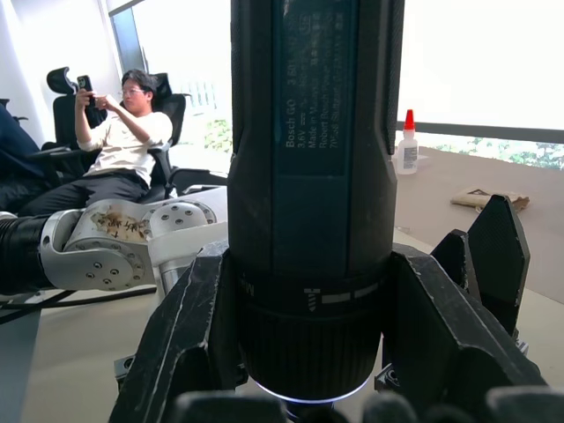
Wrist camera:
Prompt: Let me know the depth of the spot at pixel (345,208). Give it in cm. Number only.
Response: 6.6

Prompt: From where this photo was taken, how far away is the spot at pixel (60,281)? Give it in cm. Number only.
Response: 26.1

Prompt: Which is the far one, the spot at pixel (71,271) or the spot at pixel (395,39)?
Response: spot at pixel (71,271)

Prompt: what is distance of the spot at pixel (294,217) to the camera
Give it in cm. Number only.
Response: 6.7

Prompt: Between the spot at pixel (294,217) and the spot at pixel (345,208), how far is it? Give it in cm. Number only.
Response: 1.0

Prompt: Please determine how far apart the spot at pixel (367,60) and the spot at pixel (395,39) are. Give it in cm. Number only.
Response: 0.8

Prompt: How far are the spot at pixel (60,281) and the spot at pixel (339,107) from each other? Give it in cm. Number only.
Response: 27.8

